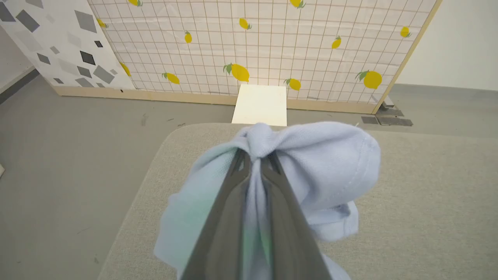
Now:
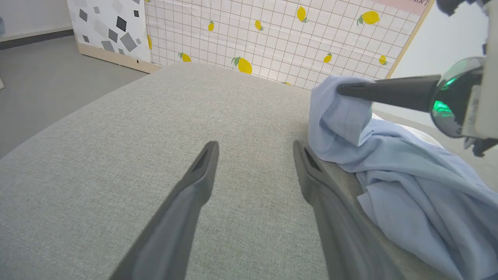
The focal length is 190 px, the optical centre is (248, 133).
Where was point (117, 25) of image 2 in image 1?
[84, 60]
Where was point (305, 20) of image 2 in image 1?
[301, 4]
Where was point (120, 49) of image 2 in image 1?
[98, 84]
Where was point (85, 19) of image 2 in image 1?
[47, 62]
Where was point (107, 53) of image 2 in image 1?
[87, 89]
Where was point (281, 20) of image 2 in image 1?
[271, 12]
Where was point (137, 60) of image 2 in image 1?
[120, 90]
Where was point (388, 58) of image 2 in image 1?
[412, 28]
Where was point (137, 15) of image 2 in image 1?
[100, 46]
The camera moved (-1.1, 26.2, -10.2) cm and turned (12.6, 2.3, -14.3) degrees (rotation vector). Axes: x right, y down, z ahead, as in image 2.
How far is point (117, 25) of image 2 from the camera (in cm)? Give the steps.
Same point in image 1: (84, 60)
Lens distortion: too large to triangulate
Depth by eye ≈ 104.6 cm
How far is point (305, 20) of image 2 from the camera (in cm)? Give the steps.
Same point in image 1: (301, 4)
Lens distortion: small
With the camera's turn undone = (301, 4) rotated by (-12.6, -2.3, 14.3) degrees = (310, 72)
Parallax in y = 72 − 20 = 52 px
Pixels from centre = 72 − 133 = -61 px
Depth = (focal length × move down − pixels from centre × move ahead) / parallax = (190 × 26.2 − (-61) × (-10.2)) / 52 = (4978 − 622.2) / 52 = 4355.8 / 52 = 83.8 cm
